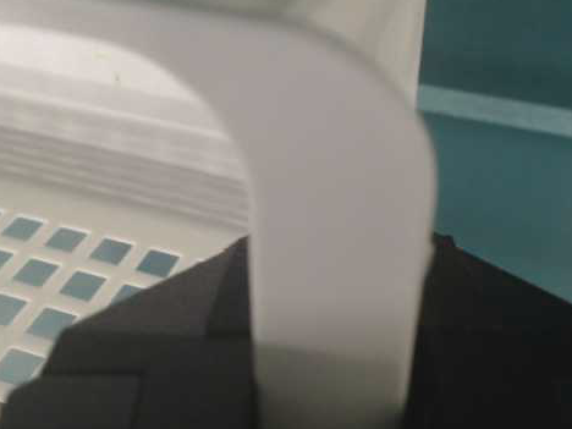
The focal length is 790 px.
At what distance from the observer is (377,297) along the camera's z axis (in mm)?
87

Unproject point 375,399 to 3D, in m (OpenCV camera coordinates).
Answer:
(0.011, 0.022, 0.095)

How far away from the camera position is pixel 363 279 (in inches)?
3.40

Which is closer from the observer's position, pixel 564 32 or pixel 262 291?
pixel 262 291

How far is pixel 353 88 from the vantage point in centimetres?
7.5

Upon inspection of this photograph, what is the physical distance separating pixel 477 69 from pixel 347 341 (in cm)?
29.3

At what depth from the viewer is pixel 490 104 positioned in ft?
1.208

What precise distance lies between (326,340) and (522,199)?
321 mm

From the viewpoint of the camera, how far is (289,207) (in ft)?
0.272

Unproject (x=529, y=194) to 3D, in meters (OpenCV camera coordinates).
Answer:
(0.120, -0.010, 0.387)

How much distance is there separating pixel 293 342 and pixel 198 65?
1.35 inches

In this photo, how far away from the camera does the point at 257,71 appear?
0.248ft

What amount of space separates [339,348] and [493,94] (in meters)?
0.297

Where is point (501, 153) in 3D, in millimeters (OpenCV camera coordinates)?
(104, -30, 380)

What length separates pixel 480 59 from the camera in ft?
1.174

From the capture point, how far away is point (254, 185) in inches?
3.24

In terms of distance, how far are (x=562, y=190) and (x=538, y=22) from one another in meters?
0.086

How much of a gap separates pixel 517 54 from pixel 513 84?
0.59 inches

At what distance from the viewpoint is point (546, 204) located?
387 millimetres

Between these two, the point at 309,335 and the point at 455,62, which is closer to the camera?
the point at 309,335

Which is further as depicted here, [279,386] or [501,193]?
[501,193]
